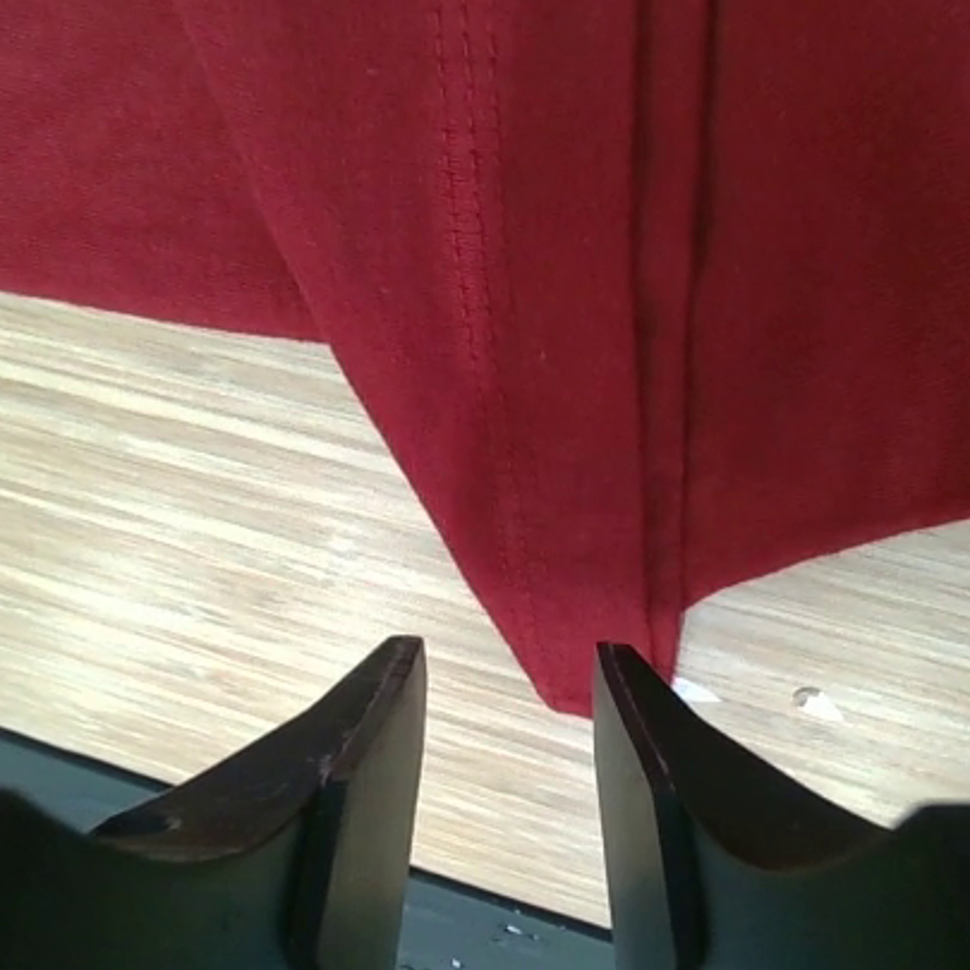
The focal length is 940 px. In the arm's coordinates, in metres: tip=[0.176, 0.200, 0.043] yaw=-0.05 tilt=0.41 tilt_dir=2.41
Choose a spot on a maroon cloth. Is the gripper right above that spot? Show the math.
Maroon cloth: at (705, 283)
Where the gripper would land: (545, 579)
Gap right in the picture ≈ 0.020 m
Gap up in the picture ≈ 0.055 m
Picture right, in the arm's axes = (cos(yaw), sin(yaw)) = (cos(-0.05), sin(-0.05)) = (0.999, -0.050)
Picture up, in the arm's axes = (-sin(yaw), cos(yaw)) = (0.050, 0.999)
Move = gap right * picture right + gap up * picture up = 0.020 * (0.999, -0.050) + 0.055 * (0.050, 0.999) = (0.023, 0.054) m
Target = tip + move = (0.176, 0.200) + (0.023, 0.054) = (0.199, 0.254) m
Length of the move = sqrt(0.023^2 + 0.054^2) = 0.059 m
Lined up (within 0.02 m)? 0.059 >= 0.02, so no
